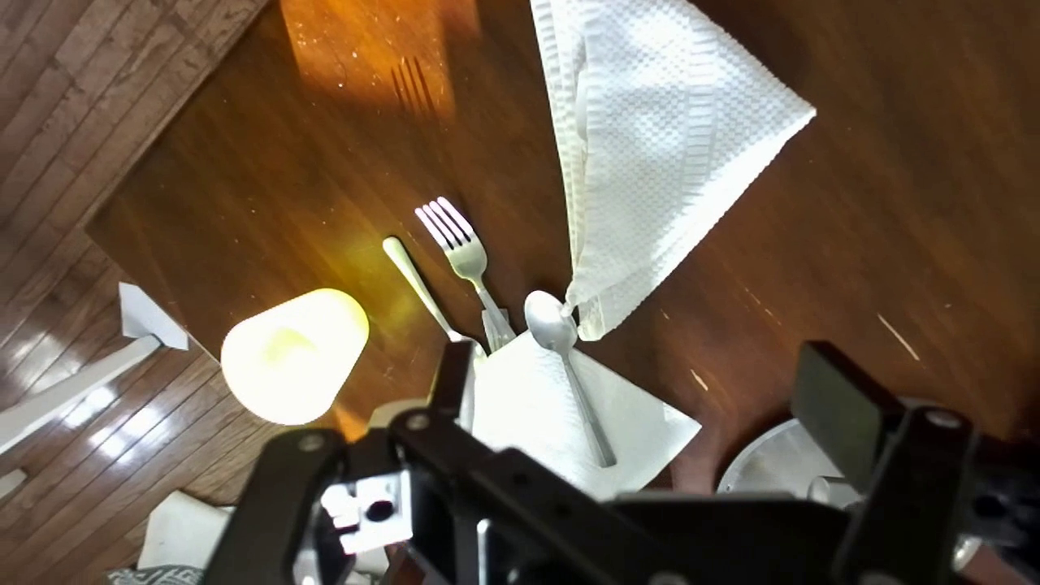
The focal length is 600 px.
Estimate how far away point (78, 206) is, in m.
1.332
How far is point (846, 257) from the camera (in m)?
0.386
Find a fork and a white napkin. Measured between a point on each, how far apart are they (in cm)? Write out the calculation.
Fork: pixel (449, 228), depth ≈ 41.7 cm
White napkin: pixel (677, 116), depth ≈ 34.6 cm
Difference across the image ≈ 15.2 cm
Depth difference = 41.7 − 34.6 = 7.1 cm
Total distance = √(difference across the image² + depth difference²) = √(15.2² + 7.1²) = 16.8 cm
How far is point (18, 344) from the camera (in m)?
1.523
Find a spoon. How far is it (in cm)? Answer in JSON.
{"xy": [550, 323], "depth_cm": 42.9}
